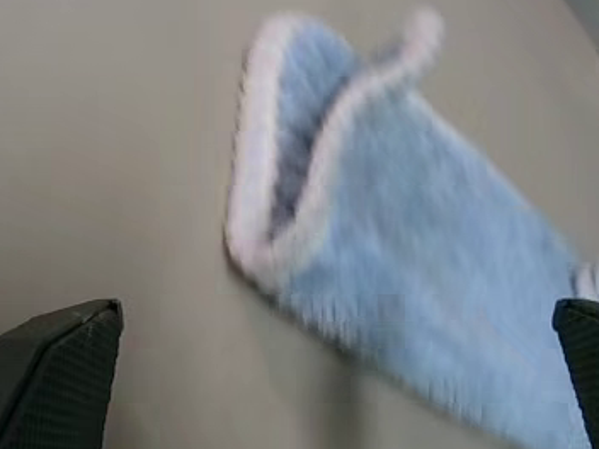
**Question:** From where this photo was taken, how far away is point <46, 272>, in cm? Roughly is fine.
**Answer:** 11 centimetres

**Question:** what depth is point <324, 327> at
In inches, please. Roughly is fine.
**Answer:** 6 inches

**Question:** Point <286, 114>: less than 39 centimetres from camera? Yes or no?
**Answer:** Yes

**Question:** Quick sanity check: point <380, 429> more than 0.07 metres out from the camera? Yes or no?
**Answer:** Yes

